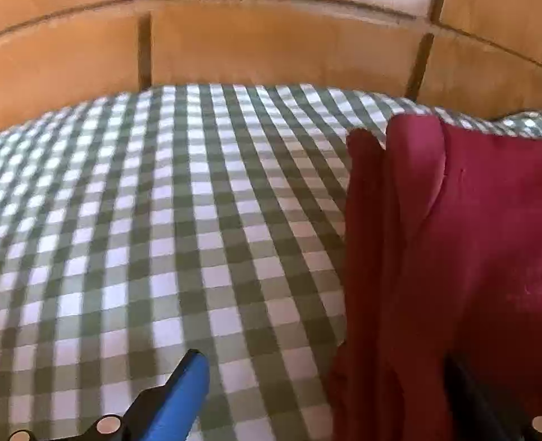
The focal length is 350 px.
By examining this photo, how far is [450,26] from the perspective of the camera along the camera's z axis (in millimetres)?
427

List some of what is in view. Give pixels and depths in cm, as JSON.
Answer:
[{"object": "bed", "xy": [103, 255], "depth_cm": 20.0}, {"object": "red garment", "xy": [496, 283], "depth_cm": 12.6}]

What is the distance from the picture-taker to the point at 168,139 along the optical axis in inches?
12.36

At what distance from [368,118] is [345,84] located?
0.402ft

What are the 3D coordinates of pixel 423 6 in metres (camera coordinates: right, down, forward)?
(0.203, -0.324, 0.405)

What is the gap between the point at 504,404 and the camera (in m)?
0.067

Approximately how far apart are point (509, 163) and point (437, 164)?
2.50 inches

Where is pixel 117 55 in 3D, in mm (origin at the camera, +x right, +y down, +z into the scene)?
(-204, -216, 383)

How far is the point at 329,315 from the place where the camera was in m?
0.173

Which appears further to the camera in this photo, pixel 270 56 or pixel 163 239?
pixel 270 56

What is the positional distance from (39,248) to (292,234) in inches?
7.03

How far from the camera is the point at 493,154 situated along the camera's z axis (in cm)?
19.1

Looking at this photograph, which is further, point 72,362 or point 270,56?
point 270,56

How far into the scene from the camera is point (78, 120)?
0.343m

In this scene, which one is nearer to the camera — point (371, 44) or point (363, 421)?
point (363, 421)

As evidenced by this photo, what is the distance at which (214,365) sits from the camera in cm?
14.8

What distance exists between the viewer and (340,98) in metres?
0.405

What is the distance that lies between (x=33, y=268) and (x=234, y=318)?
143mm
